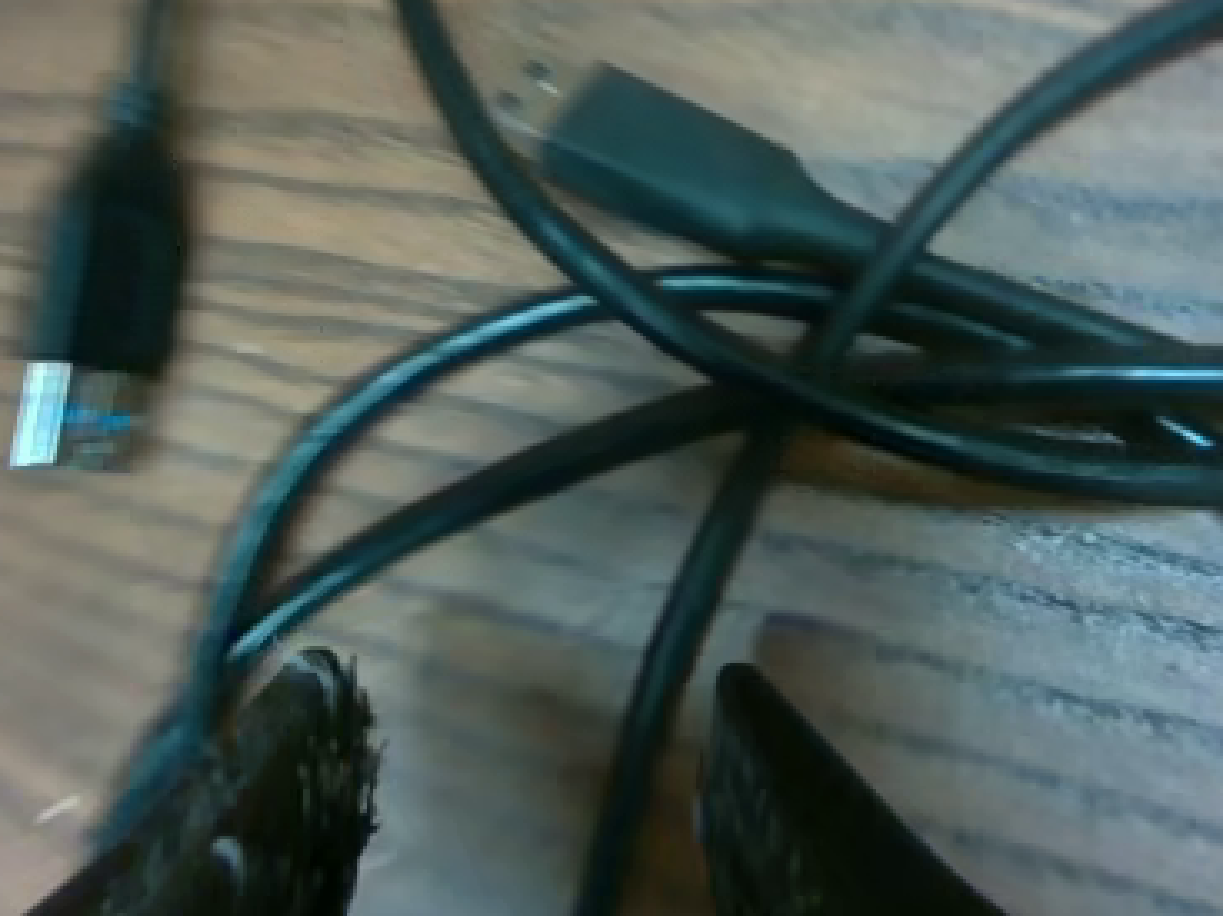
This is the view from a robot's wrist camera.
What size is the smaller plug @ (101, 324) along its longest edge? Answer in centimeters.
5.0cm
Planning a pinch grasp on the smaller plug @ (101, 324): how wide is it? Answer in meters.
0.017m
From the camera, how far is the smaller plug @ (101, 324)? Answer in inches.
5.3in
